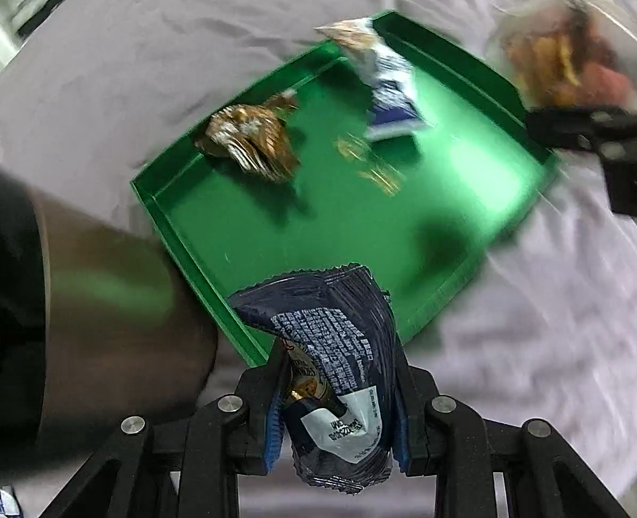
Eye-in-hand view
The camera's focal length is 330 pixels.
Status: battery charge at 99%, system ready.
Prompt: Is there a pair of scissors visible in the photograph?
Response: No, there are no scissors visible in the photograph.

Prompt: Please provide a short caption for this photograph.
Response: Robotic gripper holding a packet near a tray

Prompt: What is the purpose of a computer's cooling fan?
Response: A cooling fan moves air to carry heat away from a computer's internal components.

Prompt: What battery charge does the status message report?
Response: 99%

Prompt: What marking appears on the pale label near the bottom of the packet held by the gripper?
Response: A small, dark, square printed code appears on the pale label.

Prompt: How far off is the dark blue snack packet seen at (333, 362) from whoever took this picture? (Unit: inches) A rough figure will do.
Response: Looks like 3 inches.

